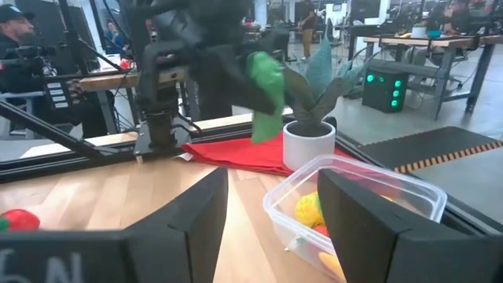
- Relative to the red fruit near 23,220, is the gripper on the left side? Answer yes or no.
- no
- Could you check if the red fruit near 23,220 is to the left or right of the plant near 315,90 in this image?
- left
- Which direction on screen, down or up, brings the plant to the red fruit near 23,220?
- down
